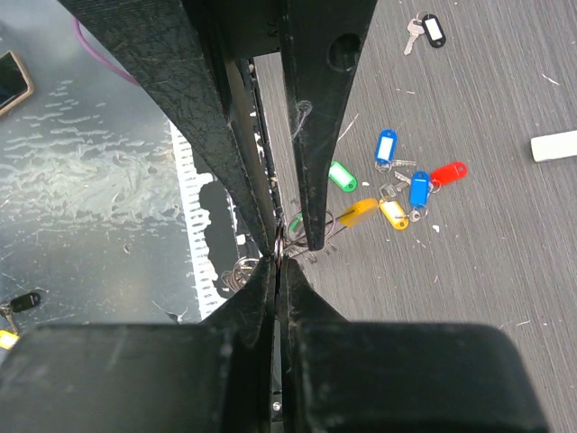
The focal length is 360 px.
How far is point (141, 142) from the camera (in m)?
0.516
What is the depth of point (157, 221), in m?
0.502
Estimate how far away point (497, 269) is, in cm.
43.8
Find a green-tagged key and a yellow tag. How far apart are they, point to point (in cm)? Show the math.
Green-tagged key: at (339, 173), depth ≈ 47.0 cm
Yellow tag: at (391, 209), depth ≈ 45.8 cm
Gap in the image plane ≈ 8.2 cm
Depth gap = 47.0 − 45.8 = 1.2 cm
Total distance = √(gap in the image plane² + depth gap²) = √(8.2² + 1.2²) = 8.3 cm
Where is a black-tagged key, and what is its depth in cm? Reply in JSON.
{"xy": [31, 299], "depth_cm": 51.4}
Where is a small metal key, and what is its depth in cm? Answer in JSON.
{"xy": [416, 29], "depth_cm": 47.6}
